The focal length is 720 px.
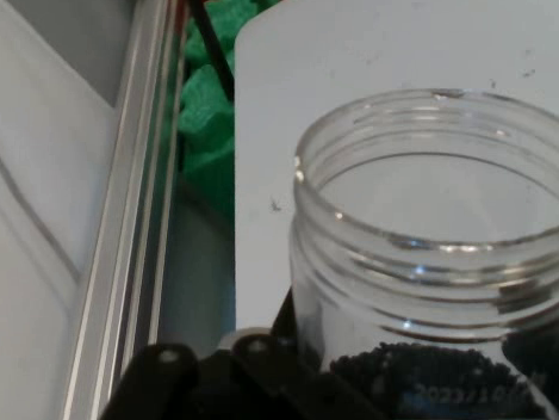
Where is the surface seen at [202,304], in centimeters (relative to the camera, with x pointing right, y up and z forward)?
(-9.9, -12.1, 92.3)

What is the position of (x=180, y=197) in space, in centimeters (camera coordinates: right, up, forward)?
(-13.5, 1.7, 98.1)

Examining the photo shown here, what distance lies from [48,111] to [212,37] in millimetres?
202

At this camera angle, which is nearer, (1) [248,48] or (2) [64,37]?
(1) [248,48]

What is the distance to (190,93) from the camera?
0.894 meters

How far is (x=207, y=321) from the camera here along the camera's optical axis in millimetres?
918

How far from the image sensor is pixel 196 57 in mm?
955

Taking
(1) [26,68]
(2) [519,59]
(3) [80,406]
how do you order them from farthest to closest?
(1) [26,68] > (3) [80,406] > (2) [519,59]

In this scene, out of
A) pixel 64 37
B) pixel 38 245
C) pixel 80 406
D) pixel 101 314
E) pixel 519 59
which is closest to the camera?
pixel 519 59

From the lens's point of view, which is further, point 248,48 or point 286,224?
point 248,48

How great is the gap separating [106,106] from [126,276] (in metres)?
0.320

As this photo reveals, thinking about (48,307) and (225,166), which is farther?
(225,166)

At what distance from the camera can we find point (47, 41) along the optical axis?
856 mm

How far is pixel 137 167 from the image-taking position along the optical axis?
0.779 m

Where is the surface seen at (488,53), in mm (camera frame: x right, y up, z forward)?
(163, 123, 561)

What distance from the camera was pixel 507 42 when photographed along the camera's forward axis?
557mm

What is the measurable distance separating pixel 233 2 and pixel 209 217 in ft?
0.989

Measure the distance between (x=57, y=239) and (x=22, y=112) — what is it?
145 millimetres

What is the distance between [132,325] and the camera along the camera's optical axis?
64.9 cm

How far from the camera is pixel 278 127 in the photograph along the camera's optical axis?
65.5cm

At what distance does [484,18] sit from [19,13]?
1.737 ft

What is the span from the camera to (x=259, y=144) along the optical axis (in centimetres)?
65.6

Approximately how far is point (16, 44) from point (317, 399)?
781mm
